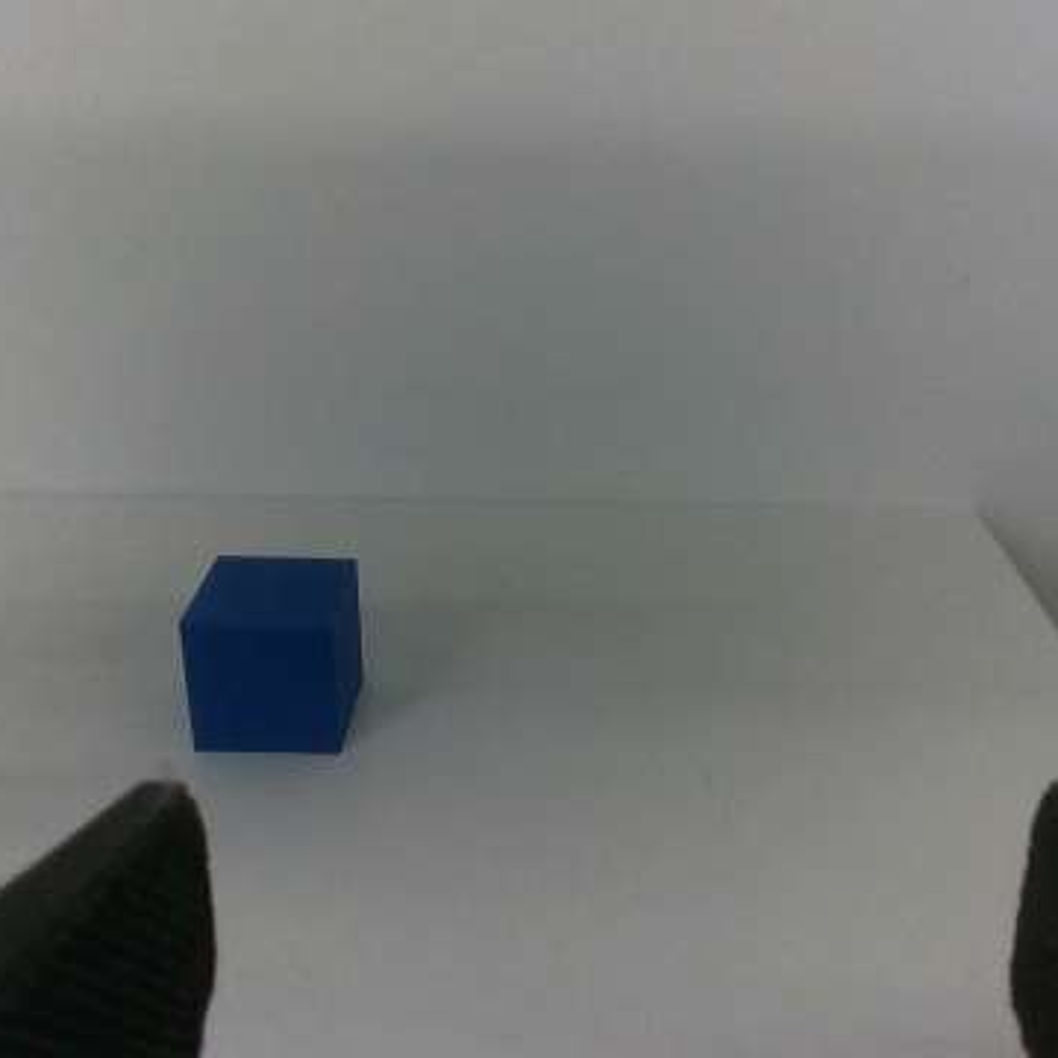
How wide does the hand have to open to take the blue cube?
Answer: About 6.1 cm
